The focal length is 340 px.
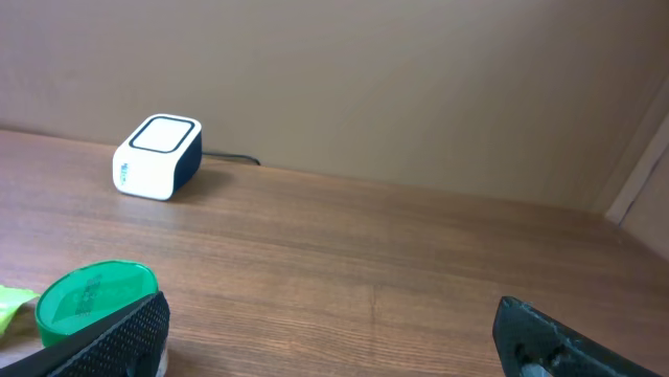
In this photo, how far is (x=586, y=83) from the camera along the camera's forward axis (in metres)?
0.551

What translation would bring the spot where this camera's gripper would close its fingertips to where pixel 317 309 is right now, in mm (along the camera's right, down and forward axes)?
(-14, 86, 242)

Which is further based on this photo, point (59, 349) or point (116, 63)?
point (116, 63)

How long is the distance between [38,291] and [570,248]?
2.193 feet

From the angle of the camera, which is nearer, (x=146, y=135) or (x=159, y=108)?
(x=146, y=135)

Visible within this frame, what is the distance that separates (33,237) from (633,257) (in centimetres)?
81.6

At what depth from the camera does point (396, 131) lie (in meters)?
0.599

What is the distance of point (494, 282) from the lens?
1.363 feet

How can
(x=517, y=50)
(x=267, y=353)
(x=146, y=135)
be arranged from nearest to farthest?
(x=267, y=353) → (x=146, y=135) → (x=517, y=50)

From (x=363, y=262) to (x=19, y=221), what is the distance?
0.407 metres

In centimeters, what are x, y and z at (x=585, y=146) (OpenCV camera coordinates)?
(45.2, -7.3, 59.6)

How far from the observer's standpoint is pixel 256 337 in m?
0.297

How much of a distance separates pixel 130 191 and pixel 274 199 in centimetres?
20.1

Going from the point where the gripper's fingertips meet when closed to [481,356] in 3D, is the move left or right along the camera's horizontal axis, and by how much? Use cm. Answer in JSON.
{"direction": "right", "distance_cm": 13.9}

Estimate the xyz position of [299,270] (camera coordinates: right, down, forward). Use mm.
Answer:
(-36, 95, 385)

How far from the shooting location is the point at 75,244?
1.218 ft

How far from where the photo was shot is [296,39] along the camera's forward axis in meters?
0.536

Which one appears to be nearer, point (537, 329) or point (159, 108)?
point (537, 329)

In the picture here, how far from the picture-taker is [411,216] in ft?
1.762

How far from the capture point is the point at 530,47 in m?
0.530

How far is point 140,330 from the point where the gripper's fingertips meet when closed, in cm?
4.8

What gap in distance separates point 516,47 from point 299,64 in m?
0.346

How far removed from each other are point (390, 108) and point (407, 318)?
0.360m

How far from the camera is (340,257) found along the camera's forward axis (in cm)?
41.8

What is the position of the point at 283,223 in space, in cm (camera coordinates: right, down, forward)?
(-6.6, 5.0, 46.8)

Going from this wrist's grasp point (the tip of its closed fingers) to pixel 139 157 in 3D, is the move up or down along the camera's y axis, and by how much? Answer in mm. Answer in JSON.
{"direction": "up", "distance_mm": 75}

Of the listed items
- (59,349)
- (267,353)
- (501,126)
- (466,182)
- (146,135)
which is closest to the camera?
(59,349)
